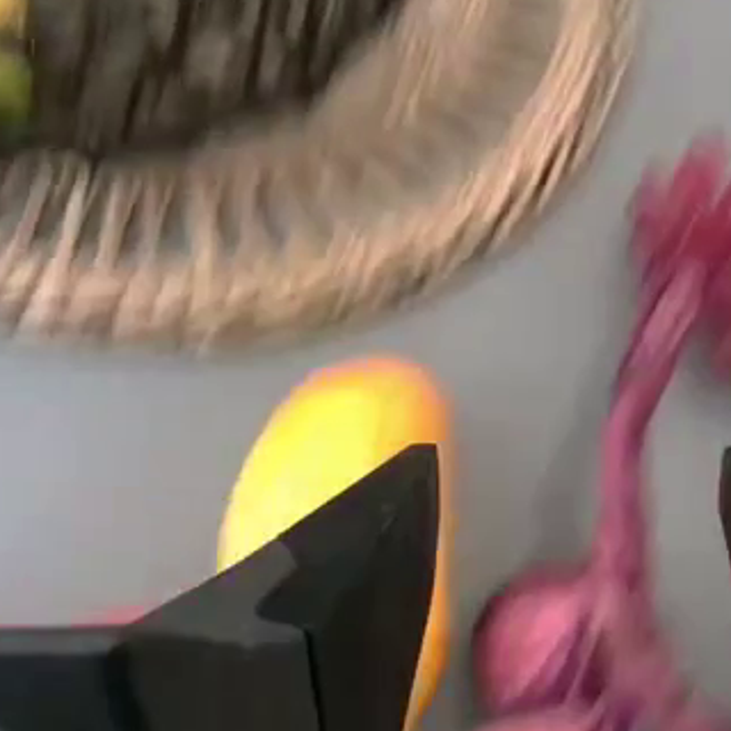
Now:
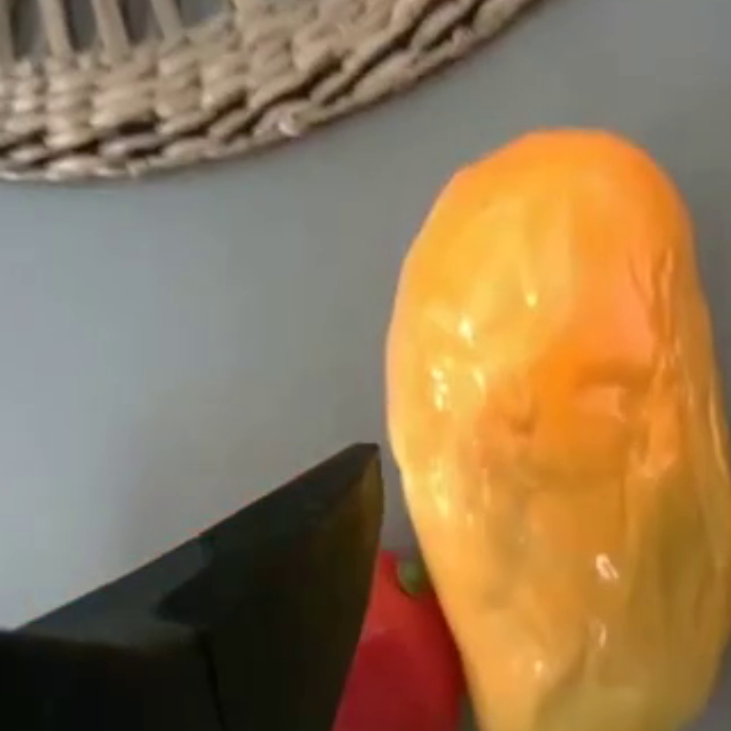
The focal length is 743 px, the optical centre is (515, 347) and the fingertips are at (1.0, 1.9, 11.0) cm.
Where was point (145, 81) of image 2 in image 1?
[121, 278]
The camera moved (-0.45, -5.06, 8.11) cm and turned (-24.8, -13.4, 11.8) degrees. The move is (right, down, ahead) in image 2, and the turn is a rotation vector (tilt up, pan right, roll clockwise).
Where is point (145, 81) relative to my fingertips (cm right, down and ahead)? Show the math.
In image 1: (121, 278)
Lens distortion: small
Corrected for the turn = (121, 278) rotated by (24.8, 13.4, -11.8) degrees = (253, 15)
Parallax in x = 253 − 145 = 108 px
Pixels from centre = 253 − 515 = -262 px
Depth = (focal length × move right − pixels from centre × move ahead) / parallax = (743 × (-0.45) − (-262) × 8.11) / 108 = (-334.35 − (-2124.82)) / 108 = 1790.47 / 108 = 16.6 cm
Right of the camera = (x − centre x) × depth / focal length = (145 − 515) × 16.6 / 743 = -8.3 cm
Down from the camera = (y − centre y) × depth / focal length = (81 − 347) × 16.6 / 743 = -5.9 cm
Offset = (right, down, depth) − fingertips = (-8.3, -5.9, 16.6) − (1.0, 1.9, 11.0) = (-9.3, -7.8, 5.6) cm
Would closing now pinch that exact spot? no
